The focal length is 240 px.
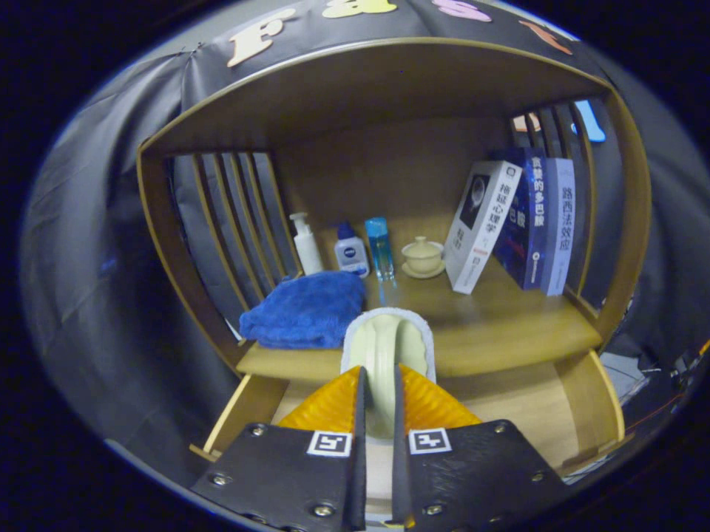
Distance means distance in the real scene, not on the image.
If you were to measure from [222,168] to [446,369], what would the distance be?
477 millimetres

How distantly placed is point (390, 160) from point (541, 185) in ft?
1.012

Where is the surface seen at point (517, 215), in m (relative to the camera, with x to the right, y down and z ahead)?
(0.265, -0.101, 0.329)

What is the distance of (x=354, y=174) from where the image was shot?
19.29 inches

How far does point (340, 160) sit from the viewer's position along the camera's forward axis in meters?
0.480

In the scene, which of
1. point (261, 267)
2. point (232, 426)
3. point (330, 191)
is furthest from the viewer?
point (330, 191)

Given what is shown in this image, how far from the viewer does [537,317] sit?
272mm

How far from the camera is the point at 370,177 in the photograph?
48.8cm

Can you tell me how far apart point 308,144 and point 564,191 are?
0.502 metres

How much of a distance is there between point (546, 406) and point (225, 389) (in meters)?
0.969

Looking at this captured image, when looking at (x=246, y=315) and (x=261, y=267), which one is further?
(x=261, y=267)

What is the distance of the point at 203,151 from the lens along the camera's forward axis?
28.7cm

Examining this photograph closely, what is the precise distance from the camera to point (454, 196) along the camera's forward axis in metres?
0.471

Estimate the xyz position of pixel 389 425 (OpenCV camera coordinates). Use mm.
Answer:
(16, 99, 102)

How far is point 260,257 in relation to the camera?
0.431 metres

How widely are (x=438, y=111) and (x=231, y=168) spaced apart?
405 mm

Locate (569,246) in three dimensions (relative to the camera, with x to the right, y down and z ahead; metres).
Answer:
(0.319, -0.039, 0.258)

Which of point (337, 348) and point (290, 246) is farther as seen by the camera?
point (290, 246)

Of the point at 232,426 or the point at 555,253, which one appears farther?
the point at 555,253

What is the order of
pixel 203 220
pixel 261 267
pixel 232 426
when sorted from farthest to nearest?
pixel 203 220 → pixel 261 267 → pixel 232 426

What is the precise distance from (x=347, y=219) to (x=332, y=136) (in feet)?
0.727

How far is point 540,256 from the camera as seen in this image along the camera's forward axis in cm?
30.2

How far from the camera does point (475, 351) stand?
0.256 m
